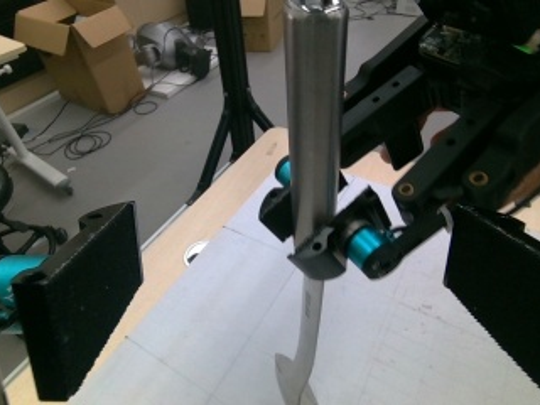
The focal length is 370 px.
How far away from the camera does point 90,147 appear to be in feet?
6.22

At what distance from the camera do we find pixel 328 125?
0.11m

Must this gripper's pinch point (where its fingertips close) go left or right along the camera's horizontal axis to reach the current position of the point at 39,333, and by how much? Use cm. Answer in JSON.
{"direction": "left", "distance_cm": 4.3}

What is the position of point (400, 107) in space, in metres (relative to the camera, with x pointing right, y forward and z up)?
(0.055, 0.156, 0.040)

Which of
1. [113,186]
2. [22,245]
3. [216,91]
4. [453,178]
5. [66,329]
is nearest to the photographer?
[66,329]

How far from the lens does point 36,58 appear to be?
7.491 feet

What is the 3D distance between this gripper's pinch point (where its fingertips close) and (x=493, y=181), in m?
0.07

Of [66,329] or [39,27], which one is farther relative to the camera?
[39,27]

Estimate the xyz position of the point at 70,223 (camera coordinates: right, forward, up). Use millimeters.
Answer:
(-837, 1496, -88)

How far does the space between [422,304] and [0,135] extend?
2.21 m

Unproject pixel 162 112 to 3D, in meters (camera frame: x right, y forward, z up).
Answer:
(-0.624, 2.105, 0.525)

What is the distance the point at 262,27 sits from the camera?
2493mm

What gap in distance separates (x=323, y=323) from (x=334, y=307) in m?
0.03

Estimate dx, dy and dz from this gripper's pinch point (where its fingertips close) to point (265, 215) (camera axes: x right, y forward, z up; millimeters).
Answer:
(-7, 39, 2)

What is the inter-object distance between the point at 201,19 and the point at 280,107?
152.1cm

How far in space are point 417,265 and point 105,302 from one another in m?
0.47

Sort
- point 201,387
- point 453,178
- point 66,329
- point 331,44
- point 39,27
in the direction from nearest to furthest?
point 66,329
point 331,44
point 453,178
point 201,387
point 39,27

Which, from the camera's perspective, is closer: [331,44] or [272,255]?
[331,44]

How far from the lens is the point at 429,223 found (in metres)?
0.13

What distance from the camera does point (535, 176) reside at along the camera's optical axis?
0.14 m

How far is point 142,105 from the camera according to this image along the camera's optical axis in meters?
2.18

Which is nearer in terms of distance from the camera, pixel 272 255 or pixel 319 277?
pixel 319 277

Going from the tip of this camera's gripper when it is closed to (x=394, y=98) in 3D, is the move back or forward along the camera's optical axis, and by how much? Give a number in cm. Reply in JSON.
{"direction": "forward", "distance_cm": 3.8}

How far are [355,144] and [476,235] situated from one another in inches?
3.47

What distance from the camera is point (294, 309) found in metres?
0.45

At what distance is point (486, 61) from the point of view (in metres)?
0.13

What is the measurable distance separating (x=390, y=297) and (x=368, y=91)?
0.35 meters
